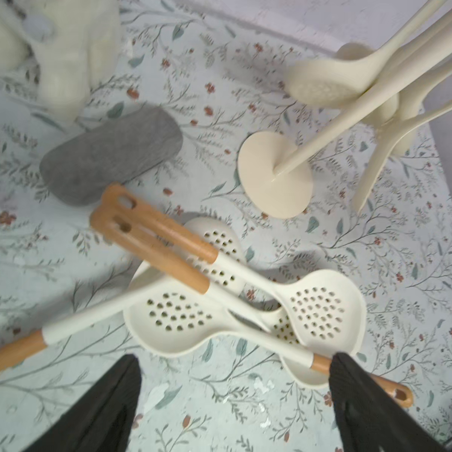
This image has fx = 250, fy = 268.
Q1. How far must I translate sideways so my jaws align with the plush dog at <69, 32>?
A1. Left by 6.3 inches

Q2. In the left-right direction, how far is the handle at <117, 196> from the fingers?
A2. Left by 4.2 inches

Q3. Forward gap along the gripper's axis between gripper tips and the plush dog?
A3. 8.8 inches

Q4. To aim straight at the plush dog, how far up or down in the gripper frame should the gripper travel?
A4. Up by 5.2 inches

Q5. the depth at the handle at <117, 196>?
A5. 8.6 inches

